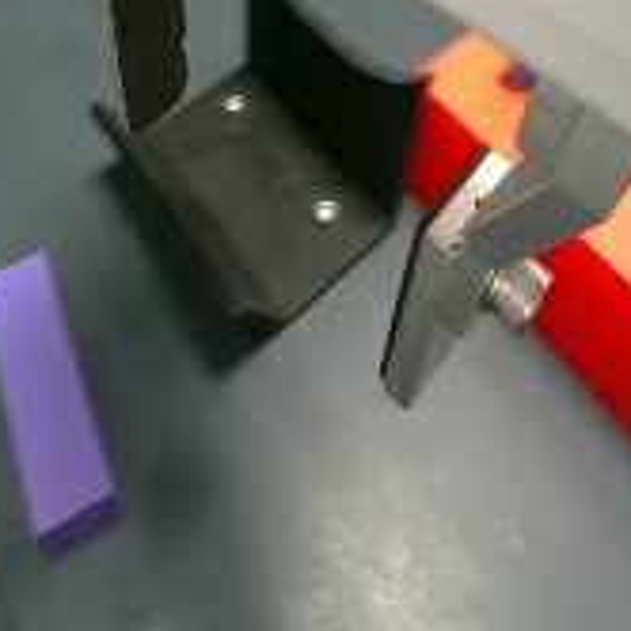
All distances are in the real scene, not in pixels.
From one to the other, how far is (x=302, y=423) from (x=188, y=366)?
0.06 m

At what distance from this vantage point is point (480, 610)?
23.7 cm

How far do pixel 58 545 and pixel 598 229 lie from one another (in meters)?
0.24

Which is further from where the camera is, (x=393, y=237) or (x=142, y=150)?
(x=393, y=237)

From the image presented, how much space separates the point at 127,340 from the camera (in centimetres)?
27.1

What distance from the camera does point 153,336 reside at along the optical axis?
0.27 m

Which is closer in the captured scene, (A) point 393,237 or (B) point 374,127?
(B) point 374,127

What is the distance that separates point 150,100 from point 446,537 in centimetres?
17.2

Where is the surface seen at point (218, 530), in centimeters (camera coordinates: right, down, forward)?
(-4.0, 6.6, 23.8)

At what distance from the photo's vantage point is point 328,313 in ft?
0.95

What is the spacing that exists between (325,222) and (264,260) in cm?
3.6

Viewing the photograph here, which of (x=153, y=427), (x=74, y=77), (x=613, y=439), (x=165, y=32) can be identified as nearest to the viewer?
(x=165, y=32)

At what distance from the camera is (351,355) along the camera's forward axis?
11.05 inches

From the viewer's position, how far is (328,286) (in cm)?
29.3

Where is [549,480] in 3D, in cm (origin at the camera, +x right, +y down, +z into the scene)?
(9.8, 5.3, 26.4)

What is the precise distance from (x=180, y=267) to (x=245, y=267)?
3.4 cm

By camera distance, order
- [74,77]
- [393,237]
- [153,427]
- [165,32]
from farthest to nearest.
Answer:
[74,77]
[393,237]
[153,427]
[165,32]

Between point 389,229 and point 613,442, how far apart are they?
12.4cm

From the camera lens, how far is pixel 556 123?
0.324ft

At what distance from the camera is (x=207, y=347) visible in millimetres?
274

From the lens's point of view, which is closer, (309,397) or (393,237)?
(309,397)

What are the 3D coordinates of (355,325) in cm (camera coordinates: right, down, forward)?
(1.8, 0.4, 28.8)

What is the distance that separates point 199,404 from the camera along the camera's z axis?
261 mm
